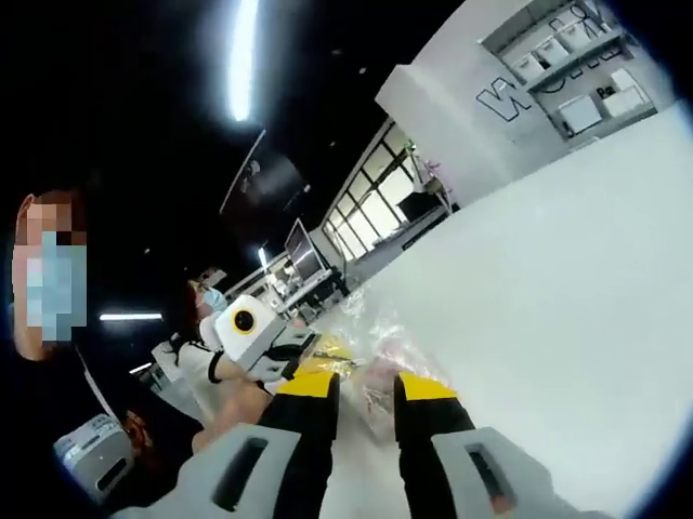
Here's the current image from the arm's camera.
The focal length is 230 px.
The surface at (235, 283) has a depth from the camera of 541.4 cm.
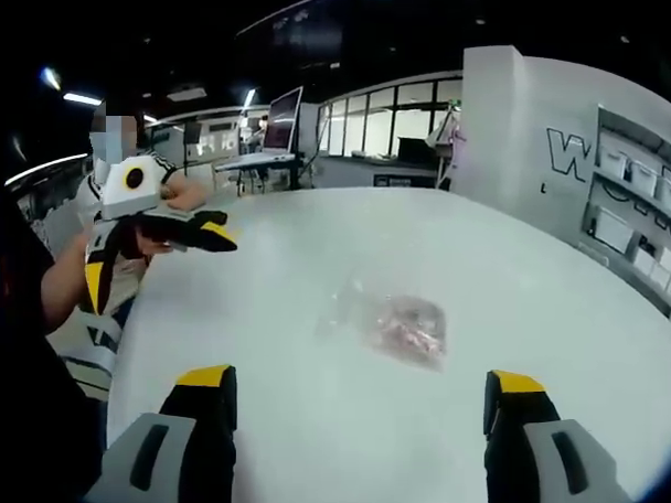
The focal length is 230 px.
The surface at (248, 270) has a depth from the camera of 31.8 cm.
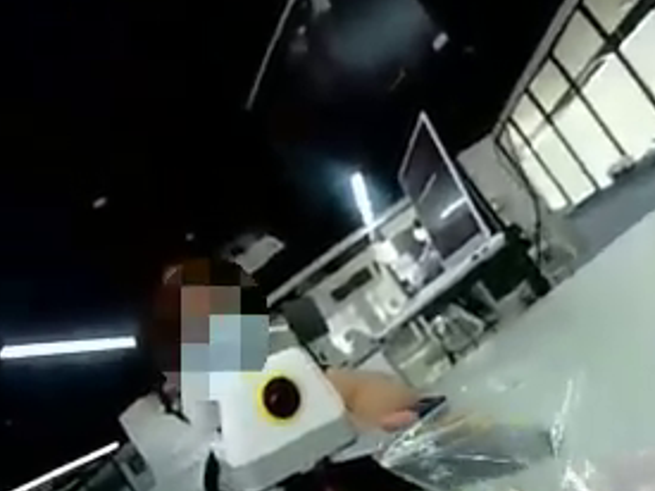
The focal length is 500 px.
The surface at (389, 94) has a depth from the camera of 84.5 cm.
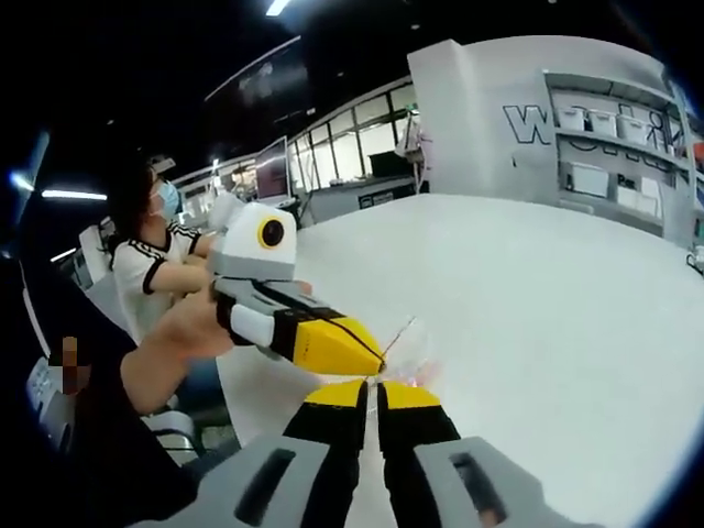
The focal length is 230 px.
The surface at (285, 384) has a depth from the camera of 22.6 cm.
